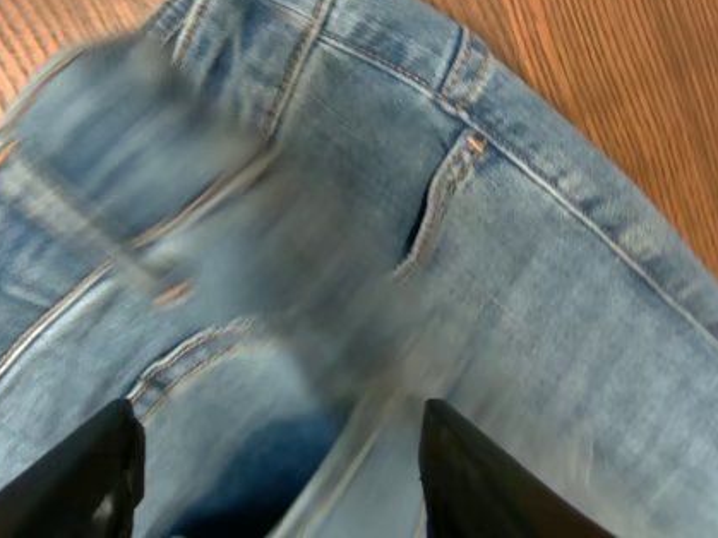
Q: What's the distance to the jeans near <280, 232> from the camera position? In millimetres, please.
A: 200 millimetres
